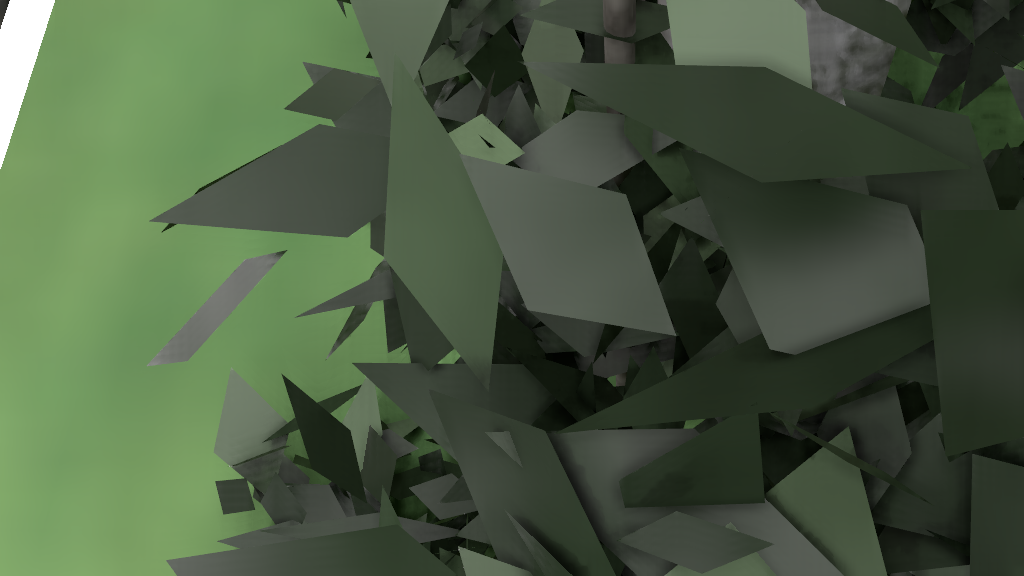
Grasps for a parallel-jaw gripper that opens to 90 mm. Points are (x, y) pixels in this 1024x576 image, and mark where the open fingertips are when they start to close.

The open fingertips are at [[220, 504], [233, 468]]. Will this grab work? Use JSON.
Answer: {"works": true}

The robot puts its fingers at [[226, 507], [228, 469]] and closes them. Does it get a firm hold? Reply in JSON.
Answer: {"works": true}

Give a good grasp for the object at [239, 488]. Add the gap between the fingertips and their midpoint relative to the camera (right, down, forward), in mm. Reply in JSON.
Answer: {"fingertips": [[207, 480], [263, 492]], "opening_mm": 86, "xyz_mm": [-366, 263, 1183]}

